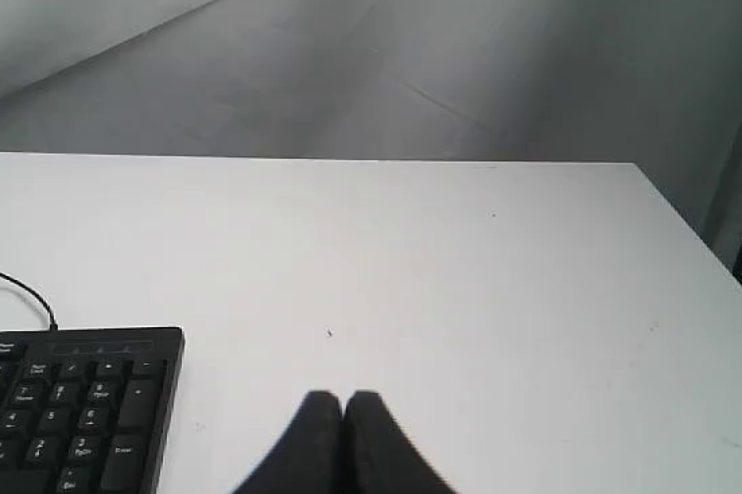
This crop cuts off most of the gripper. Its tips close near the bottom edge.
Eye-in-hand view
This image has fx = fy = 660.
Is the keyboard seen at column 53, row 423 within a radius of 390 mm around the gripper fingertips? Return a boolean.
true

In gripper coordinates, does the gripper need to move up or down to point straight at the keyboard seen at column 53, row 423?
down

